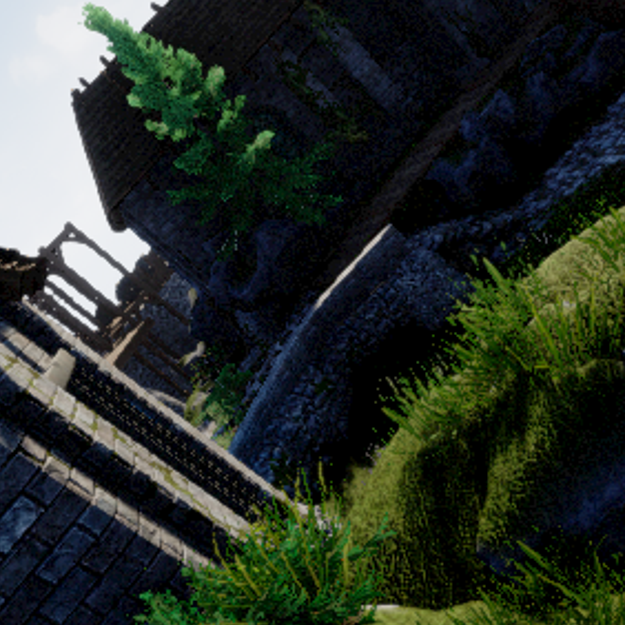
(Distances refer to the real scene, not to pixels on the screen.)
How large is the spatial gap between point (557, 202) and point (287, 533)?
15501 mm

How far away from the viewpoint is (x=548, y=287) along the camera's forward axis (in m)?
6.24

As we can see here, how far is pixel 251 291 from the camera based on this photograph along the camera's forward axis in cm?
2209

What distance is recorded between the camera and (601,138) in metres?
18.2

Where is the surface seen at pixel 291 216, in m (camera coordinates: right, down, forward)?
(-0.54, -2.99, 23.26)

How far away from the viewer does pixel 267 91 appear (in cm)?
2588

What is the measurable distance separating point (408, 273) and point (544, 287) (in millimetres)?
11354

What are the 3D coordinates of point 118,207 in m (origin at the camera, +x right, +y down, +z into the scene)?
(-6.24, -3.34, 24.57)

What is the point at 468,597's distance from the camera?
17.0 ft

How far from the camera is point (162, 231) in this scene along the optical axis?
25241mm

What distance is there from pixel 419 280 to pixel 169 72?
11.1 meters

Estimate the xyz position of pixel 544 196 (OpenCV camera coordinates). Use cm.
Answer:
(620, -302, 1854)

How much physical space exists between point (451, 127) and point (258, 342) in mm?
10539

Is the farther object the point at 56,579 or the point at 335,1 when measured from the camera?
the point at 335,1

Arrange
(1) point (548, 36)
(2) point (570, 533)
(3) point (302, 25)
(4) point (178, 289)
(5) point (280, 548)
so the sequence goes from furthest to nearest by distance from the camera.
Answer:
(4) point (178, 289) → (3) point (302, 25) → (1) point (548, 36) → (2) point (570, 533) → (5) point (280, 548)

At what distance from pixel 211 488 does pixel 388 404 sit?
930cm

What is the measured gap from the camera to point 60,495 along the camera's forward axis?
182 inches

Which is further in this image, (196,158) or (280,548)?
(196,158)

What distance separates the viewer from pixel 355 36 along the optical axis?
87.2 ft

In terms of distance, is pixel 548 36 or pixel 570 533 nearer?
pixel 570 533

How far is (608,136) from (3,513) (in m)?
17.5

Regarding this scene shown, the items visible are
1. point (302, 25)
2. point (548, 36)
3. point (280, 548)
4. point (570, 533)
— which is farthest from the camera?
point (302, 25)

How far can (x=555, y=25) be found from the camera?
69.2ft
